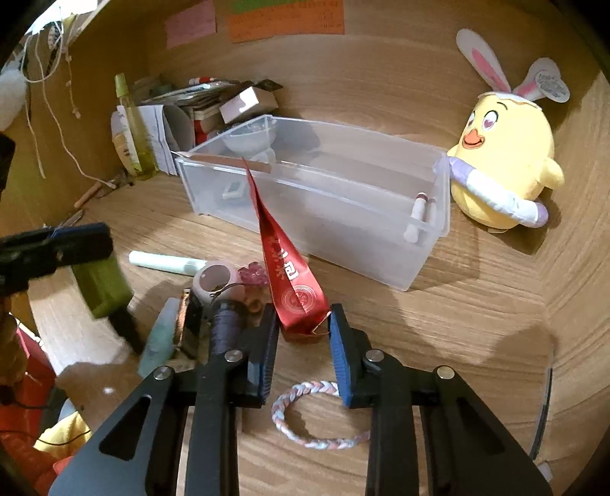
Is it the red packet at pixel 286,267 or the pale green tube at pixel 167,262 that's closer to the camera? The red packet
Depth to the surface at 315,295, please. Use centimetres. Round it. 11 centimetres
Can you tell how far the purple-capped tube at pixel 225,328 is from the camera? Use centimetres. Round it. 14 centimetres
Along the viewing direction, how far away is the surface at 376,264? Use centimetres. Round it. 18 centimetres
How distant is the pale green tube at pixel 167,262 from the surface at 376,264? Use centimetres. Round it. 19 centimetres
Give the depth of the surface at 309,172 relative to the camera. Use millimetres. 322 millimetres
